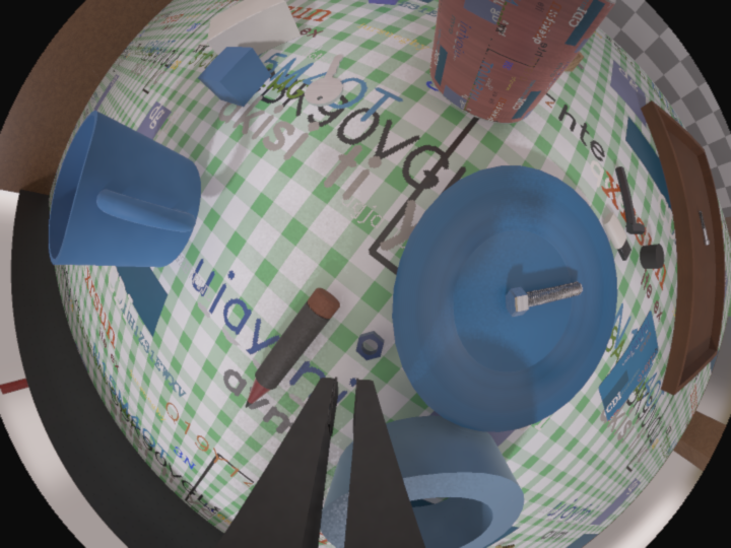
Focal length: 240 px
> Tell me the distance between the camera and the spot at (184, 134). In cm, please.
It's about 14 centimeters away.
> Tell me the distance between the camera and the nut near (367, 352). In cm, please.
It's about 12 centimeters away.
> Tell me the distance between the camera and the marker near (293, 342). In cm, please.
It's about 11 centimeters away.
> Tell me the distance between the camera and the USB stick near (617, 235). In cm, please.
It's about 10 centimeters away.
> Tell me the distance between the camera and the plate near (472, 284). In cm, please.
It's about 11 centimeters away.
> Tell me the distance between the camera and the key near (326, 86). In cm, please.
It's about 12 centimeters away.
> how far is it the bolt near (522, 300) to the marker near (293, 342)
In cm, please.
Roughly 11 centimeters in a straight line.
